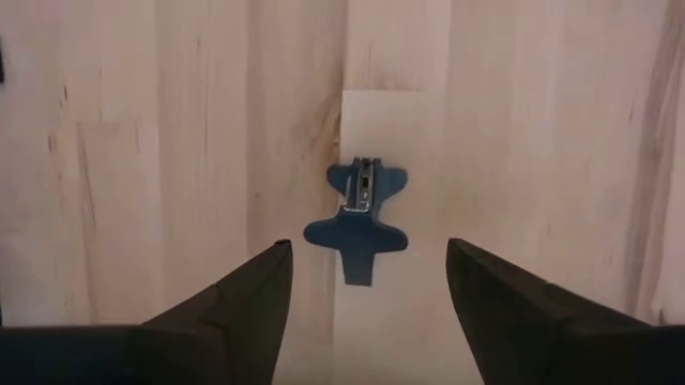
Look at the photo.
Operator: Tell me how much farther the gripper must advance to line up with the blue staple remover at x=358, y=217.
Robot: Approximately 1.1 centimeters
